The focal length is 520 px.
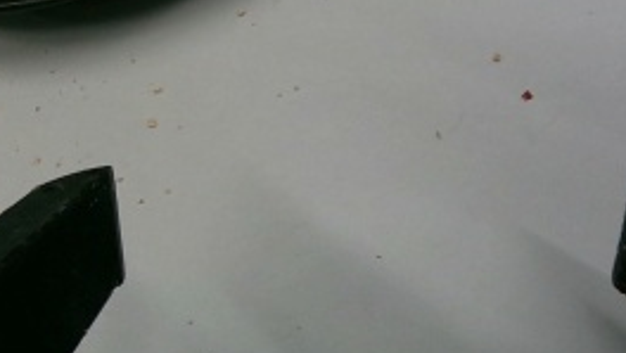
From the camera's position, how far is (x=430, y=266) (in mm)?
117

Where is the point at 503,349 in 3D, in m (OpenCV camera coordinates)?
(0.038, 0.035, 0.106)

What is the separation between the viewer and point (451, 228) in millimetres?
121

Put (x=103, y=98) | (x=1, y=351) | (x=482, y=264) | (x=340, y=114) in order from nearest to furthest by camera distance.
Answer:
(x=1, y=351)
(x=482, y=264)
(x=340, y=114)
(x=103, y=98)

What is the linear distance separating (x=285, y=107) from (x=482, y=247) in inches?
2.61

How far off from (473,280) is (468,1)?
8.9 cm

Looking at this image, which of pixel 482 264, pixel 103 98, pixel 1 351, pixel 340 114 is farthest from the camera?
pixel 103 98

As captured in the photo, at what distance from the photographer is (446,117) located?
13.7cm

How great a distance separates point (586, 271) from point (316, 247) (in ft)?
0.195

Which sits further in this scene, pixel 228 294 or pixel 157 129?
pixel 157 129

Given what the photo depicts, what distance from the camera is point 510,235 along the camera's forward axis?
11.7 cm

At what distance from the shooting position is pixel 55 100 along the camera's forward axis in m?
0.167

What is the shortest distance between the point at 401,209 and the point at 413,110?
0.030 metres

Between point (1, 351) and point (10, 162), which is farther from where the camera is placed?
point (10, 162)

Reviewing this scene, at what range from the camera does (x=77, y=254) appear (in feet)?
0.250

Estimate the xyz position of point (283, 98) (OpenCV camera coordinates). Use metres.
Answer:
(-0.009, -0.023, 0.150)

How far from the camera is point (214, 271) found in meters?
0.126

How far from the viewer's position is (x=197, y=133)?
149 millimetres

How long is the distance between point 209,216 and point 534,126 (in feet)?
0.283

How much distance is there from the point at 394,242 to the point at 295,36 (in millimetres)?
77

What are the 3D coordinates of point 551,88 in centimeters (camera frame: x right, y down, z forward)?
(6.3, -2.3, 13.5)

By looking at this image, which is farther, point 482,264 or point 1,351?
point 482,264

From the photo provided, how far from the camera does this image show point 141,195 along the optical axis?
0.142 metres
